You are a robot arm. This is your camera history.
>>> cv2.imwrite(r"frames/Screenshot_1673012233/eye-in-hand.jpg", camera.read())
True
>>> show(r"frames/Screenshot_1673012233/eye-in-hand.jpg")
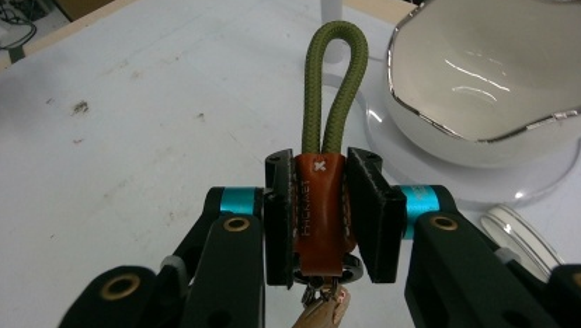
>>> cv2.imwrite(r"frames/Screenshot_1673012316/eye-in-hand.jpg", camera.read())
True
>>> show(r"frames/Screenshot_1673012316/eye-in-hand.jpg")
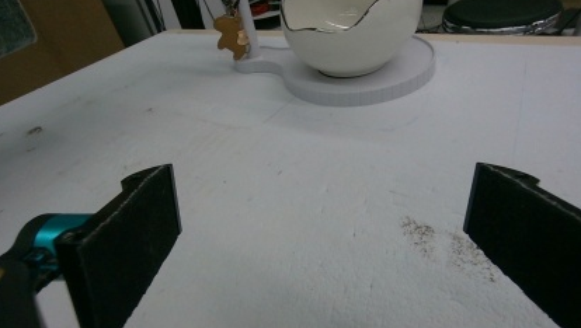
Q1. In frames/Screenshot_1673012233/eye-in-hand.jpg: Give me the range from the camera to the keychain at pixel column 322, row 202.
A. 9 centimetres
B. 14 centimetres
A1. A. 9 centimetres

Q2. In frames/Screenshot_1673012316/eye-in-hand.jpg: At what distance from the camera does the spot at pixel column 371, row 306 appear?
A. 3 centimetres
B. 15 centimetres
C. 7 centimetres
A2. B. 15 centimetres

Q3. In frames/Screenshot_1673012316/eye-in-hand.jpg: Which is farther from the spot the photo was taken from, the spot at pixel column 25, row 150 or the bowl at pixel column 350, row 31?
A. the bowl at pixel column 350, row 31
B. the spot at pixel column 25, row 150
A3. B. the spot at pixel column 25, row 150

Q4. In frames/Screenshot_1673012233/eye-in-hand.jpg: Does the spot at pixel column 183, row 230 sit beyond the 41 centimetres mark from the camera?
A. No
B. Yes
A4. A. No

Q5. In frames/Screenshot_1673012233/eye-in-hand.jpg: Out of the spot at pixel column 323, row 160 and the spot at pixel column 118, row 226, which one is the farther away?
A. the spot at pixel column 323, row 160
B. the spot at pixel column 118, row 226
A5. B. the spot at pixel column 118, row 226

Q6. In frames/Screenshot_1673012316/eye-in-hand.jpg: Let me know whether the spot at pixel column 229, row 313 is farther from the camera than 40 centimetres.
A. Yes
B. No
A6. B. No

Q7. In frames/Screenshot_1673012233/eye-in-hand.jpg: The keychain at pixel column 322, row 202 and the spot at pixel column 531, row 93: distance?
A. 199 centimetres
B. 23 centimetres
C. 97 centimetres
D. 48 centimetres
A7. B. 23 centimetres

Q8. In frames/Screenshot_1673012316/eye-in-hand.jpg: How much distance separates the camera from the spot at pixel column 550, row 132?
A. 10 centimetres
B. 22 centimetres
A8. B. 22 centimetres

